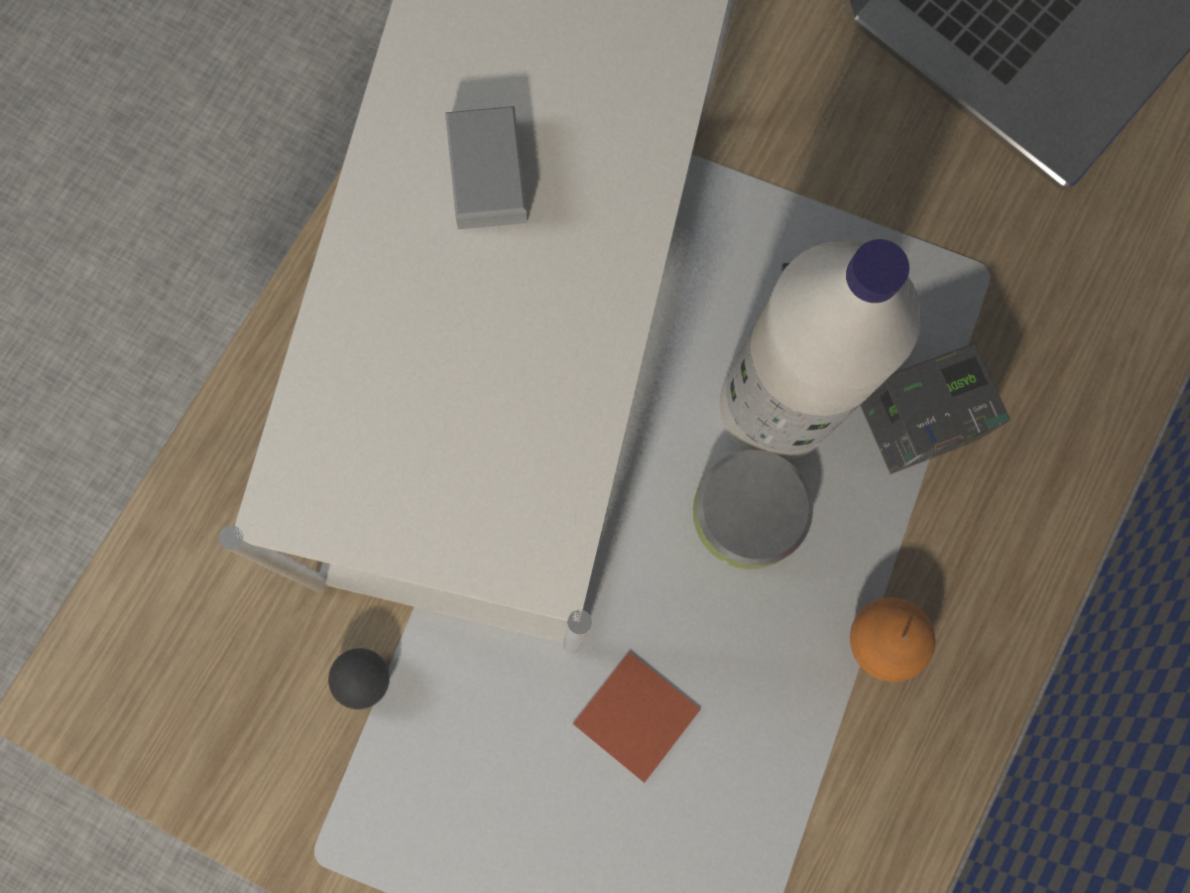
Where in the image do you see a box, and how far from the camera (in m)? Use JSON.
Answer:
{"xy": [934, 408], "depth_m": 0.885}

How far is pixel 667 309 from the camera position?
0.970 m

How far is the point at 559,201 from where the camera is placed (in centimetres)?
70.4

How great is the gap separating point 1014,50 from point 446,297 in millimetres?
581

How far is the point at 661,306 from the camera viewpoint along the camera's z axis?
970mm

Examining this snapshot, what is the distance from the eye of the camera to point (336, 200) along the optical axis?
700 mm

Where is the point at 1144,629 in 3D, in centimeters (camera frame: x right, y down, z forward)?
(61.8, 20.6, 140.5)

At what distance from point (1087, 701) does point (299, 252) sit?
1.036 m

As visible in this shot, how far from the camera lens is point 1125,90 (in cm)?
100.8

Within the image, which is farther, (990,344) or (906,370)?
(990,344)

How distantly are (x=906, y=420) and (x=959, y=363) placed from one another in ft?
0.189

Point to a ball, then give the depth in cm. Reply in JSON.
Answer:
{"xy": [359, 679], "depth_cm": 86.4}

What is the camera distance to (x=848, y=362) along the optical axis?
706 millimetres

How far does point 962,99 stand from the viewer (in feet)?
3.288

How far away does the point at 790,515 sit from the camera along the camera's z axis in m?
0.905

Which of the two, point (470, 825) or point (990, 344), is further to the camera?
point (990, 344)

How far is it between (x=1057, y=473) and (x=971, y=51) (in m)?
0.348

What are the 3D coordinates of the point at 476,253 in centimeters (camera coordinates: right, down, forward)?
(-6.6, -10.7, 69.6)

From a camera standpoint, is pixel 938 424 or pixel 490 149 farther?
pixel 938 424
